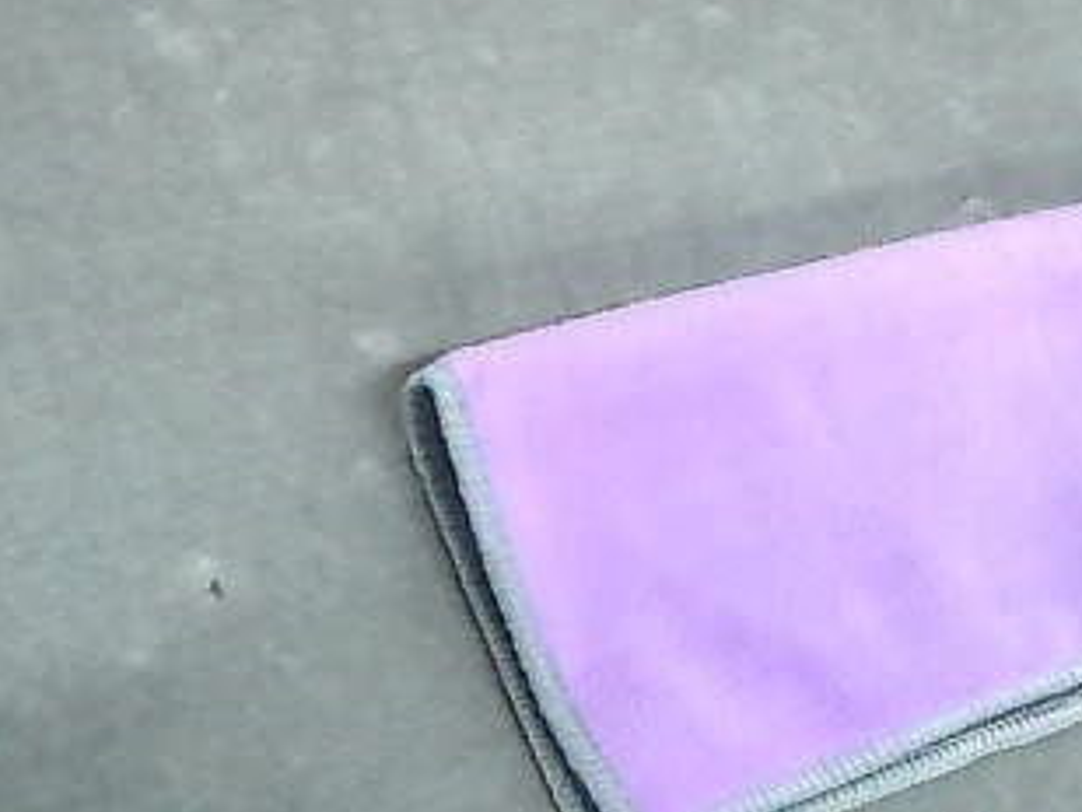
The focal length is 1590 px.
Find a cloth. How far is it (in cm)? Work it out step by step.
Pixel: (831, 530)
Endpoints: (811, 264), (990, 750)
Apparent size = √((990 - 811)² + (750 - 264)²) = 518 px
Real size ≈ 12.3 cm
Depth = focal length · real size / apparent size = 1590 · 12.3 / 518 = 37.8 cm
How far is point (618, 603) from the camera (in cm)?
34.0
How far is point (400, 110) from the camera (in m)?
0.391
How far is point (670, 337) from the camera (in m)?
0.365
